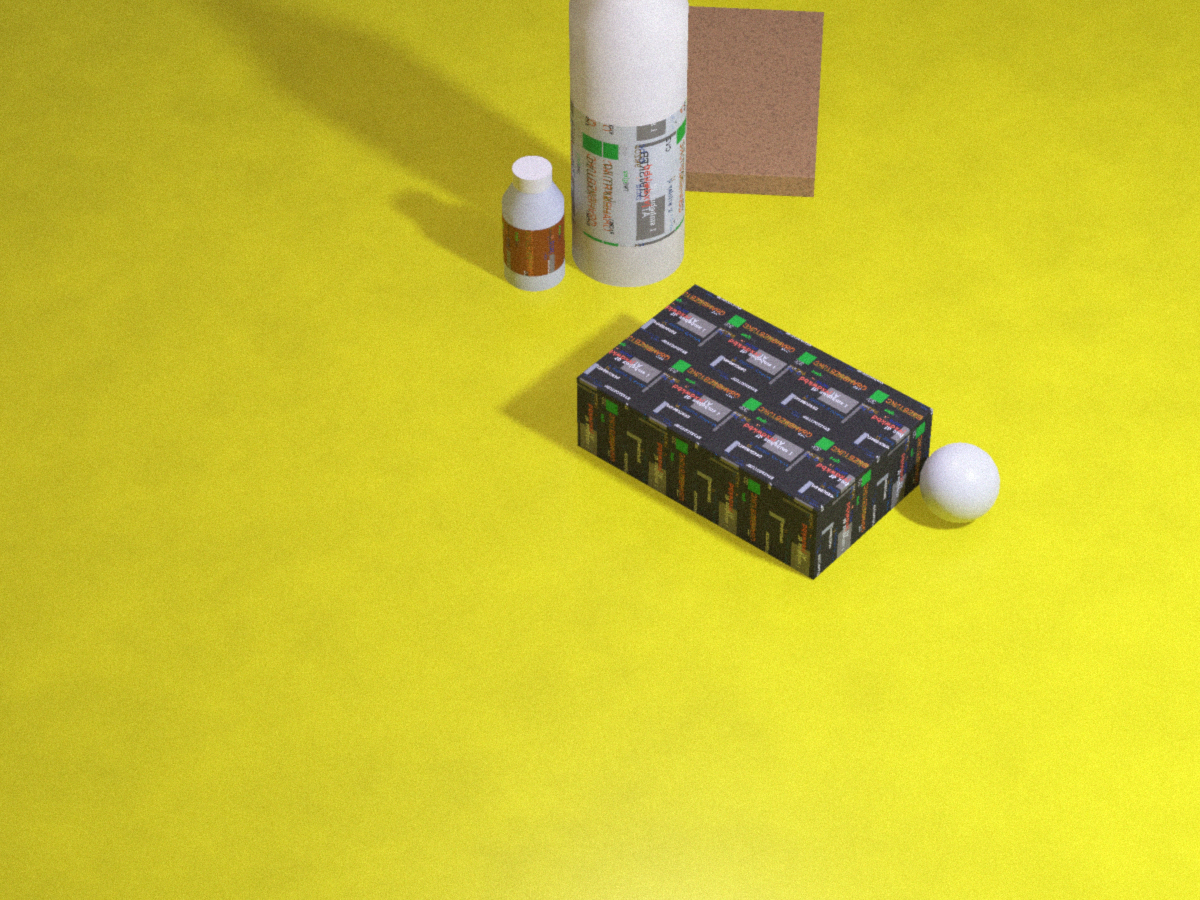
What distance is there between the bottle near (x=533, y=227) and the box near (x=753, y=429)? Roughly is fine. Tell me briefly.
About 0.3 metres, straight-line.

Which object has the greater depth, the ball near (x=959, y=482) or point (x=694, y=10)? Tell me briefly.
Point (x=694, y=10) is further.

If you stretched a string from point (x=849, y=367) straight to point (x=172, y=449), how long would it be? Roughly is fine. Tell me briefly.
approx 0.5 metres

How far is point (x=1133, y=730) from where the picture was taken? Roughly is fine. Tell me briefly.
Around 2.1 metres.

From the camera, how far is the bottle near (x=533, y=227)? Roughly is fine. Tell me briefly.
The depth is 2.4 metres.

Need depth of the box near (x=753, y=429) from the camera. Roughly is fine. Tell me briefly.
It's about 2.2 metres away.

From this vantage point, how far off is point (x=752, y=498)? Roughly is fine. Tell me briefly.
Depth: 2.2 metres.

In the actual world, point (x=1133, y=730) is how far from the ball near (x=959, y=482)? Roughly is fine. Tell me briefly.
It's about 0.2 metres.

